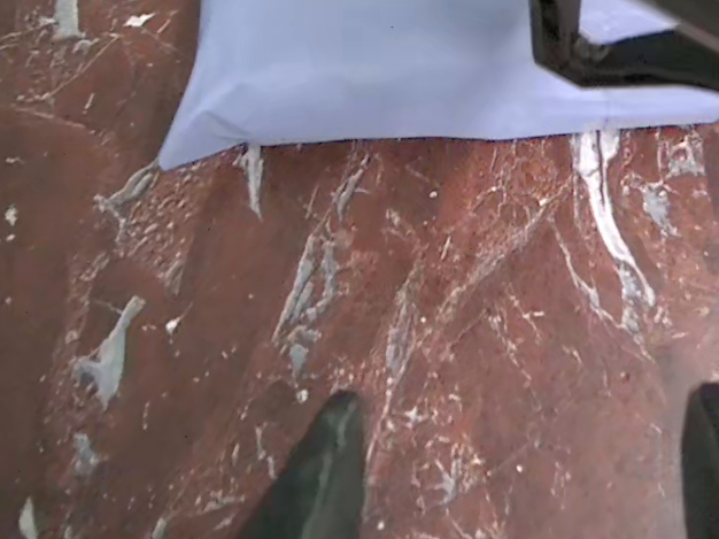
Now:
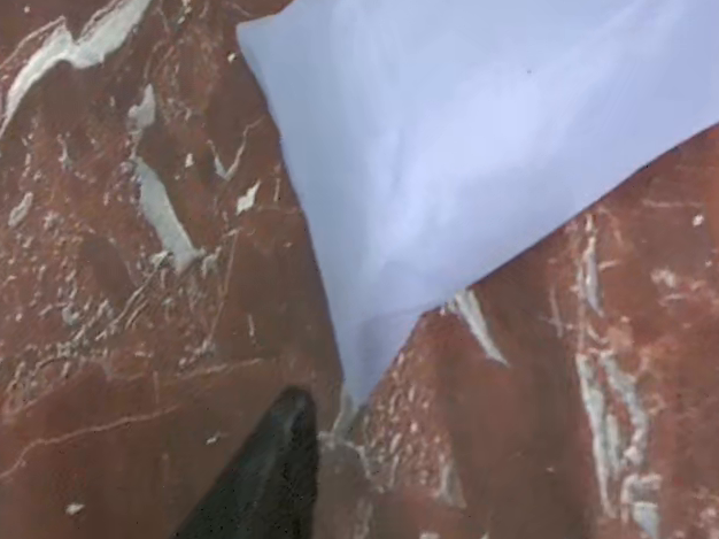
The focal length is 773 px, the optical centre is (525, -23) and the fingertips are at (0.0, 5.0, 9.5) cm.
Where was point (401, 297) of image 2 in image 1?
[205, 133]
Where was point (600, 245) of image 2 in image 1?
[364, 177]
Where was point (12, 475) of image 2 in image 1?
out of view
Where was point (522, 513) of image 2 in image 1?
[213, 315]
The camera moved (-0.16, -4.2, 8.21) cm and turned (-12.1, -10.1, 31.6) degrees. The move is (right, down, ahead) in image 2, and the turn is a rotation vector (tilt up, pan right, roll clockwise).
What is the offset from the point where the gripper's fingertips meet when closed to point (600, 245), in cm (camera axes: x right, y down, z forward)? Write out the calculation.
In image 1: (364, 177)
Lens distortion: small
Without the rotation = (364, 177) rotated by (12.1, 10.1, -31.6) degrees = (579, 31)
Parallax in y = 31 − 245 = -214 px
Pixels from centre = 31 − (-23) = 54 px
Depth = (focal length × move down − pixels from centre × move ahead) ÷ parallax = (773 × (-4.2) − 54 × 8.21) ÷ (-214) = (-3246.6 − 443.34) ÷ (-214) = -3689.94 ÷ (-214) = 17.2 cm
Right of the camera ≈ 1.7 cm
Down from the camera ≈ 5.6 cm
From the fingertips = (right, down, depth) − fingertips = (1.7, 5.6, 17.2) − (0.0, 5.0, 9.5) = (1.7, 0.6, 7.7) cm
If I closed now, would that point be between the fingertips? no
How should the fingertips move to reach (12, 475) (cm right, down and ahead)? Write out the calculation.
In image 1: out of view, so can't triangulate
Depth ≈ 20.4 cm
Right of the camera ≈ -13.6 cm
Down from the camera ≈ 12.3 cm
From the fingertips = (right, down, depth) − fingertips = (-13.6, 12.3, 20.4) − (0.0, 5.0, 9.5) = (-13.6, 7.3, 10.9) cm
If I closed now, would that point be between the fingertips? no
